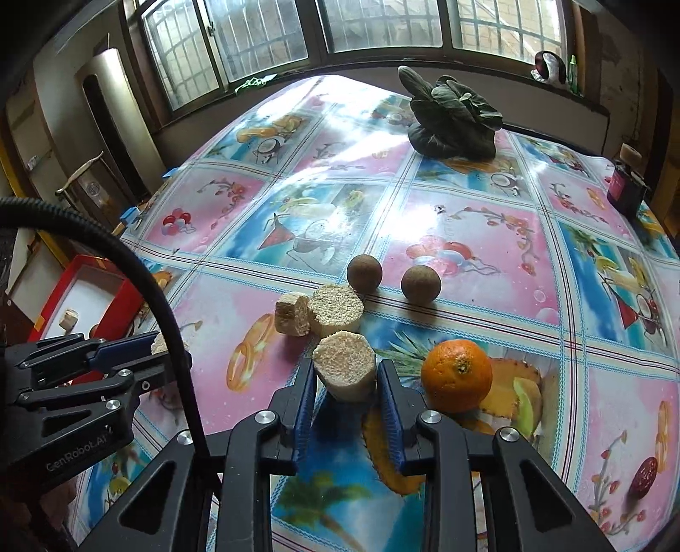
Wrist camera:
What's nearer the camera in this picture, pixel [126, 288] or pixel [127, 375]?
Pixel [127, 375]

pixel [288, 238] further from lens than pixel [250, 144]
No

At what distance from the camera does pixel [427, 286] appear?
Around 13.8 centimeters

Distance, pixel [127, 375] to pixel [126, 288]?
Around 13.5 centimeters

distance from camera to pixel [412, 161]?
Around 26.9 centimeters

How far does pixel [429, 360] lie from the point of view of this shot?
Around 11.0 centimeters

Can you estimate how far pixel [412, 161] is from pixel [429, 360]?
Around 25.2 centimeters

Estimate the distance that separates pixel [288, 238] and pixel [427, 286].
Around 12.4 centimeters

